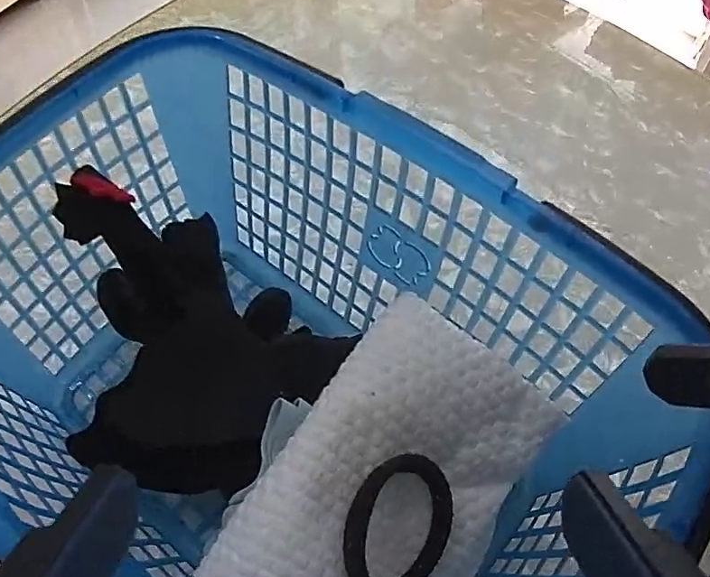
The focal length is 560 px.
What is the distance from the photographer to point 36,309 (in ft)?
0.710

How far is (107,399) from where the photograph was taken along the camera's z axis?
0.645 ft

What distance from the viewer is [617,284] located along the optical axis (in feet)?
0.495

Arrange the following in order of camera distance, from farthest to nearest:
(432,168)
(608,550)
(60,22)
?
(60,22), (432,168), (608,550)

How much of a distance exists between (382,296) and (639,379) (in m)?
0.116

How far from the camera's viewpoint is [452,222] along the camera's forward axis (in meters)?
0.184

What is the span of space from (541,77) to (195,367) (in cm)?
35.4

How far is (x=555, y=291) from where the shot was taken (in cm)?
16.8

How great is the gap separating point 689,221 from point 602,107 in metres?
0.117

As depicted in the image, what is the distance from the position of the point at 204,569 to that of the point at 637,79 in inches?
19.01

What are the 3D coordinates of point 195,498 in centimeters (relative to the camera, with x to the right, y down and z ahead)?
(-7.0, 9.1, 22.2)

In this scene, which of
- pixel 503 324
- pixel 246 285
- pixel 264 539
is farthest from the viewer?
pixel 246 285

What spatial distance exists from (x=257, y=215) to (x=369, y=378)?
11.8 centimetres

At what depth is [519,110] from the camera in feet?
1.238

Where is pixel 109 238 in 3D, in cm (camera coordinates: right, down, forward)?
(-10.0, -2.1, 21.1)

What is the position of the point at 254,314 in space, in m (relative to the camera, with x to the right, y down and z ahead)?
(-0.044, 0.011, 0.239)

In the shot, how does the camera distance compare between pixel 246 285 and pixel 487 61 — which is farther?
pixel 487 61

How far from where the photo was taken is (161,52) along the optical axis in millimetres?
204

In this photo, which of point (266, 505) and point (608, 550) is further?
point (266, 505)

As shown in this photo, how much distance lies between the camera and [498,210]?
0.542 feet

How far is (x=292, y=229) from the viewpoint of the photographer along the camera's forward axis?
0.253 m

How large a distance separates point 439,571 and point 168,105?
0.699 ft
